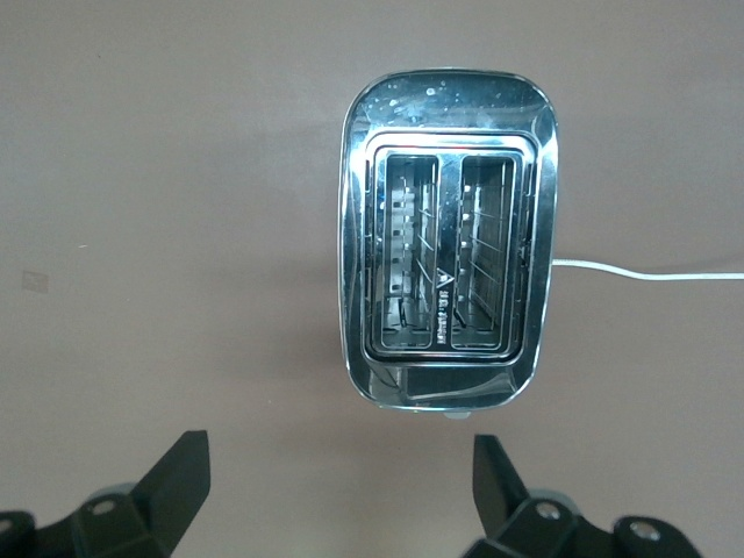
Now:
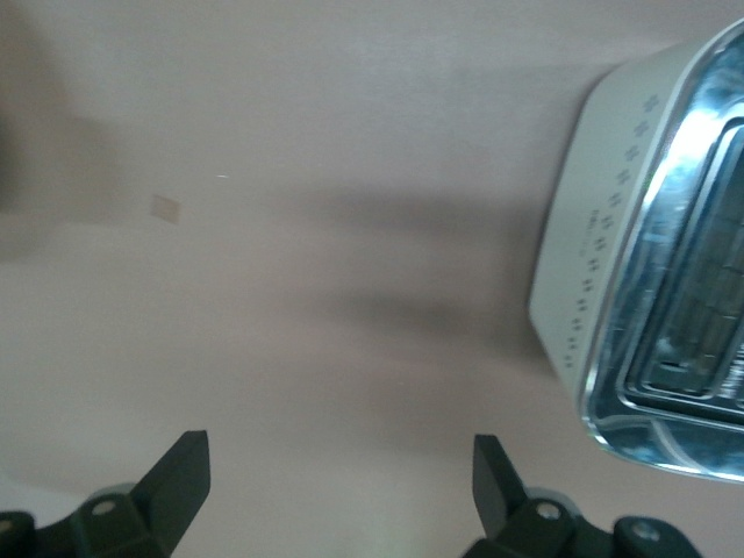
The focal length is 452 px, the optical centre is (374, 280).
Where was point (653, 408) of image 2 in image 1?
[394, 362]
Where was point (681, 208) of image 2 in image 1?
[361, 210]
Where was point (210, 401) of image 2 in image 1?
[103, 452]
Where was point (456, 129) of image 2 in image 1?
[267, 180]
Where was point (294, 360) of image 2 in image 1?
[173, 398]
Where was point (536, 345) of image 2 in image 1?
hidden
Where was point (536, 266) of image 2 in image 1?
hidden
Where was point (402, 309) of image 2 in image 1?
[256, 335]
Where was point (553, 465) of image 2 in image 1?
[416, 451]
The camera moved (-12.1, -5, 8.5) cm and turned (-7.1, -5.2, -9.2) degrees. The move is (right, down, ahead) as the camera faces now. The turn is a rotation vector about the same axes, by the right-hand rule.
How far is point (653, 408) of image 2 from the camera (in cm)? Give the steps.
In image 1: (394, 362)
Lens distortion: small
With the camera's turn undone = (394, 362) rotated by (7.1, 5.2, 9.2) degrees = (426, 311)
Shift in x = 426 - 653 = -227 px
Pixels from centre = 426 - 374 = 52 px
Depth = (focal length × move right - pixels from centre × move ahead) / shift = (452 × (-12.1) - 52 × 8.5) / (-227) = (-5469.2 - 442) / (-227) = -5911.2 / (-227) = 26.0 cm
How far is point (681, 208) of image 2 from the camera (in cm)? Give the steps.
In image 1: (361, 210)
Lens distortion: small
With the camera's turn undone = (361, 210) rotated by (7.1, 5.2, 9.2) degrees = (418, 153)
Shift in x = 418 - 681 = -263 px
Pixels from centre = 418 - 374 = 44 px
Depth = (focal length × move right - pixels from centre × move ahead) / shift = (452 × (-12.1) - 44 × 8.5) / (-263) = (-5469.2 - 374) / (-263) = -5843.2 / (-263) = 22.2 cm
